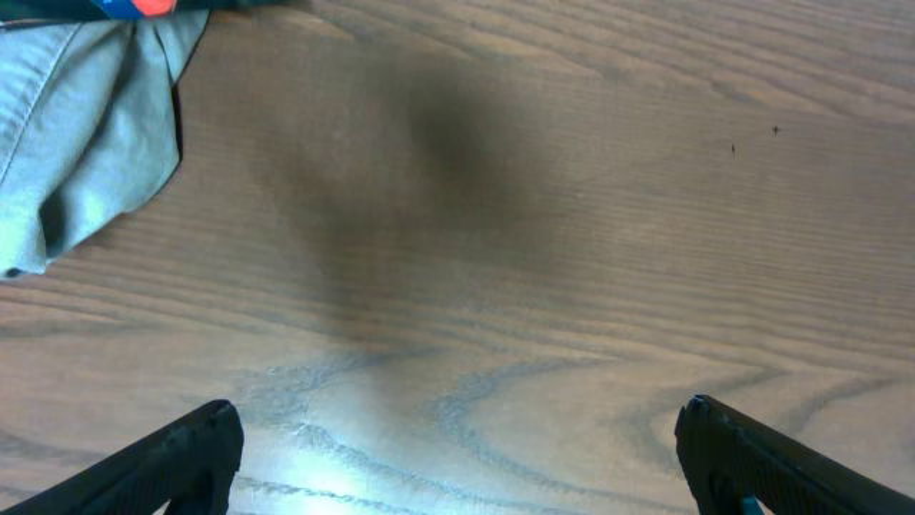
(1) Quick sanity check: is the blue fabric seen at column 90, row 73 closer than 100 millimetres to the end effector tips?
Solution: No.
